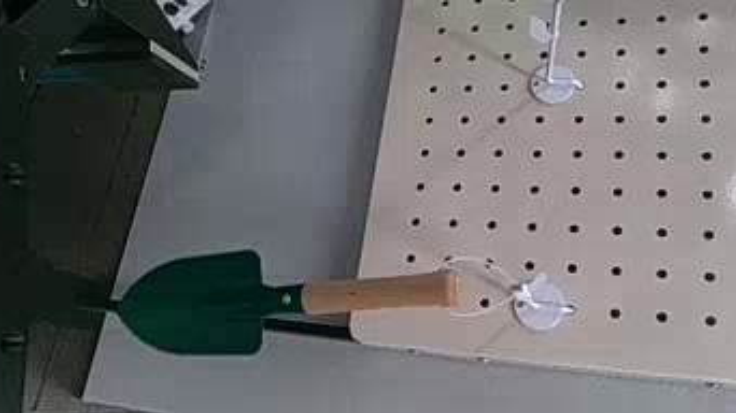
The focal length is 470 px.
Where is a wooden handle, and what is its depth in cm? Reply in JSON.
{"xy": [422, 291], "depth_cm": 25.0}
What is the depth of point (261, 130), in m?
0.447
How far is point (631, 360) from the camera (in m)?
0.299
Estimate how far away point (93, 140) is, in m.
0.416
